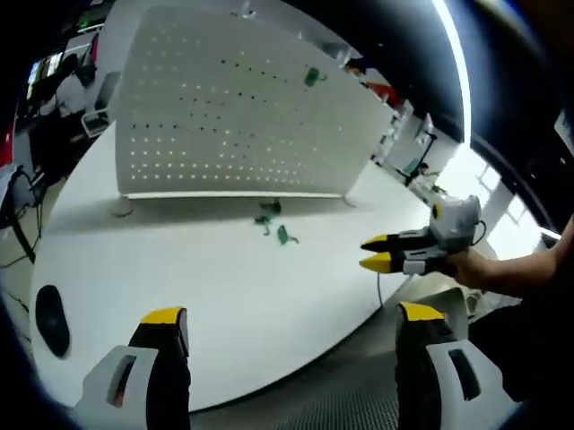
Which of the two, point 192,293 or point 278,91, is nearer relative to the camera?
point 192,293

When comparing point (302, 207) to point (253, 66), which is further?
point (302, 207)

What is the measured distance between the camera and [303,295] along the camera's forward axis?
0.302 metres

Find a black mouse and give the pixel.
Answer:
[49,321]

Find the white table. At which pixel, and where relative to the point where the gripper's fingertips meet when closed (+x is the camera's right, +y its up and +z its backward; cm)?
[206,287], offset (-11.7, -4.7, -12.0)

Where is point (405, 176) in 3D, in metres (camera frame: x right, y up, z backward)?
(1.376, 0.507, -1.926)

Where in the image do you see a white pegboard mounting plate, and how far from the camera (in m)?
(224, 117), 0.297 m

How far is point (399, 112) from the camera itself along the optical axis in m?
3.407

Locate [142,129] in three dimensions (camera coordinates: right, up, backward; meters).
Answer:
(-0.249, 0.152, -0.222)

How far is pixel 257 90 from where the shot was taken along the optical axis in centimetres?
28.8

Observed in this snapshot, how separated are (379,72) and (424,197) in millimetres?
2832

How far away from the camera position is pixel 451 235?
185mm

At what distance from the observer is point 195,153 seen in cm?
31.5

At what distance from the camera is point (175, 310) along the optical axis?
0.087 metres

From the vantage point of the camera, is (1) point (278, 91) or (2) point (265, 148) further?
(2) point (265, 148)

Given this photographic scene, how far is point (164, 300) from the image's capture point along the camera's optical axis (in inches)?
7.80

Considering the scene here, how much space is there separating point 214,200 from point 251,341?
30.1 cm

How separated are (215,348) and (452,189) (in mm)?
5383

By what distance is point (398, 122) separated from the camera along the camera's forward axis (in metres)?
3.447

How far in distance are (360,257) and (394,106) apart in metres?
4.689
